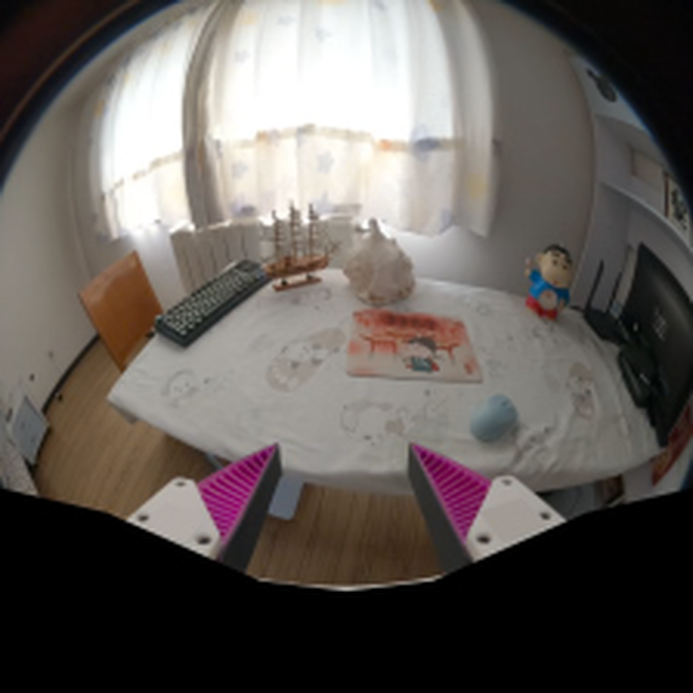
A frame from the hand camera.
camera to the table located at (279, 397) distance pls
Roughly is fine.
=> 43 centimetres
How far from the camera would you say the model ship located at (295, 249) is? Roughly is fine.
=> 64 centimetres
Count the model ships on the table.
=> There is one model ship on the table.
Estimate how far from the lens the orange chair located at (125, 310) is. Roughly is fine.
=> 79 centimetres
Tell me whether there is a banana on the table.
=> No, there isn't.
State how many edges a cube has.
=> A cube has twelve edges.
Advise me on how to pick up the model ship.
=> Gently, by its base, avoiding the masts.
